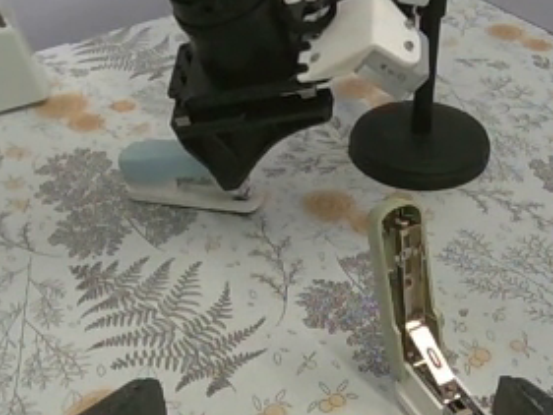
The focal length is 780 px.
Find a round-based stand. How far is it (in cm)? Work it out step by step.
Position in the image: (445, 158)
Opposite edges: (349, 146), (489, 146)
Size in pixels = 489 - 349 = 140 px
Actual size: about 11.1 cm
Depth = focal length * actual size / size in pixels = 780 * 11.1 / 140 = 61.8 cm
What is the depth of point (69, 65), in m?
0.74
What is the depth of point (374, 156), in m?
0.61
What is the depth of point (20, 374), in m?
0.46
